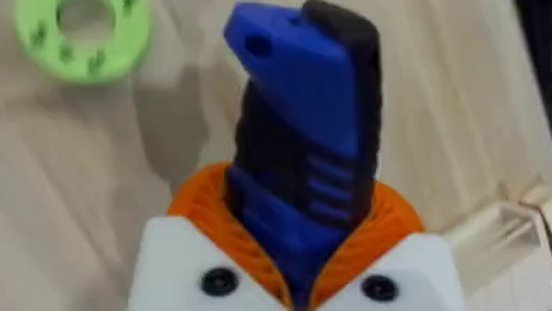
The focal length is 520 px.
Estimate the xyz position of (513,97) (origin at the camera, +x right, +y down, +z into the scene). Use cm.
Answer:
(24.4, -5.9, 52.3)

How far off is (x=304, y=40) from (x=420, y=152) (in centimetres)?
37.0

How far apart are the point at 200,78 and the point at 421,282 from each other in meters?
0.30

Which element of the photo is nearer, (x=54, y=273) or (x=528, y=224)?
(x=54, y=273)

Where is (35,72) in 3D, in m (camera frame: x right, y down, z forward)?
(-0.167, -0.058, 0.361)

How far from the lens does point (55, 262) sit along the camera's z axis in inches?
15.13

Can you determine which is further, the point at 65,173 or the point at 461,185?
the point at 461,185

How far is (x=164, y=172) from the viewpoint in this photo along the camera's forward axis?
40.3 cm

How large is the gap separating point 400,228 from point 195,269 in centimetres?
6.6

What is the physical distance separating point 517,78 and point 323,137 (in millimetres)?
440

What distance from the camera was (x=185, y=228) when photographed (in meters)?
0.16

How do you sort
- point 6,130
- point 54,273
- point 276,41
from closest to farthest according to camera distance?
point 276,41
point 6,130
point 54,273

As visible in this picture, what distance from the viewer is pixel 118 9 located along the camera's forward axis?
356mm

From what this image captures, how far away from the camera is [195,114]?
405mm

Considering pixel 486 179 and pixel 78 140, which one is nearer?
pixel 78 140

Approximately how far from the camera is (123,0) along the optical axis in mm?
357

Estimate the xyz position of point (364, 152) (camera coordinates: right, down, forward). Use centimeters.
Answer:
(2.8, -0.1, 16.2)

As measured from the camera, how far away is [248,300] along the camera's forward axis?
13.2cm

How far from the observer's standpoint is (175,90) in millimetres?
397

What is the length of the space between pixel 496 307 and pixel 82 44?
0.43 metres

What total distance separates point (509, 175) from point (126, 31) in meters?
0.41

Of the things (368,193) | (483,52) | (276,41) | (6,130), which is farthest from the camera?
(483,52)

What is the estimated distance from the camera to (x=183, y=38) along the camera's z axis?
1.294 feet
